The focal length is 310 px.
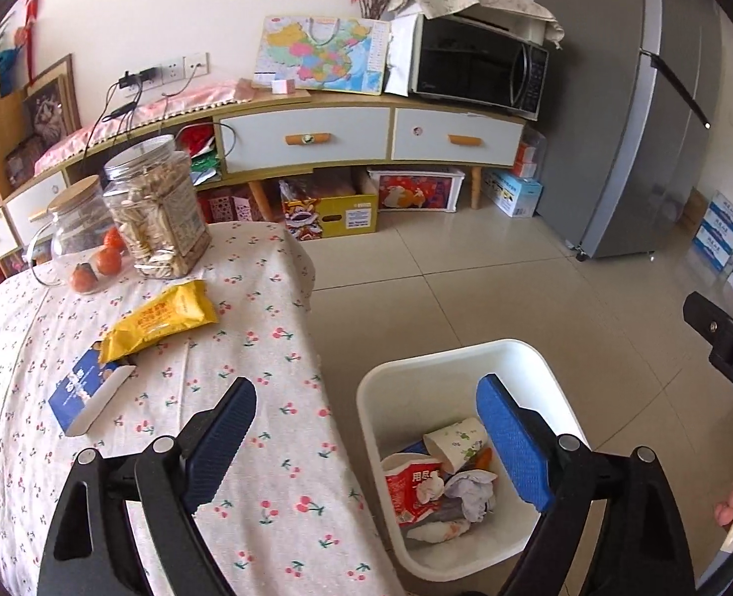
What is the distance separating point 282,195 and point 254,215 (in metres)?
0.17

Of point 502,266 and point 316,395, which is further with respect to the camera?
point 502,266

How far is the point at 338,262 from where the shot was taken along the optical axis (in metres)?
0.82

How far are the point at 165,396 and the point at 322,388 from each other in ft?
0.44

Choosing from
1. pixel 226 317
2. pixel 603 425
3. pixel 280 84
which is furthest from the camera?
pixel 280 84

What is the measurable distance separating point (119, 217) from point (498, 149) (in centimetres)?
105.5

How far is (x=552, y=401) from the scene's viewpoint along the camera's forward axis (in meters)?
0.29

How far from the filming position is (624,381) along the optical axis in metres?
0.57

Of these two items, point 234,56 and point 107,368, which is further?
point 234,56

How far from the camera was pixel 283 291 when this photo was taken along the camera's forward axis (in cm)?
30.7

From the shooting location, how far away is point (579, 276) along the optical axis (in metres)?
0.86

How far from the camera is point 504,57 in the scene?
620 mm

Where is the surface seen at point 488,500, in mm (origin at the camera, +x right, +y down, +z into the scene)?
(190, 316, 375)

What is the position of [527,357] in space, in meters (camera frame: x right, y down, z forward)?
(0.191, 0.071, 0.324)

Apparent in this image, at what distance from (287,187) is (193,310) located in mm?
695

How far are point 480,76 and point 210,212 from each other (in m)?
0.95

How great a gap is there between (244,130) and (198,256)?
21.46 inches

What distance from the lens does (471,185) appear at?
1041 mm

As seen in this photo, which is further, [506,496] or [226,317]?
[506,496]

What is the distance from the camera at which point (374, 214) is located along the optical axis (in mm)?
885

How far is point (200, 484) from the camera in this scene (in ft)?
0.20

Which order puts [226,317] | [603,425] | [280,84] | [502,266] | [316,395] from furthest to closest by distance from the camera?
[502,266]
[280,84]
[603,425]
[226,317]
[316,395]

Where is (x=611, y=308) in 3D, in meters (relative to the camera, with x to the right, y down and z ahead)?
(0.794, 0.032, 0.760)
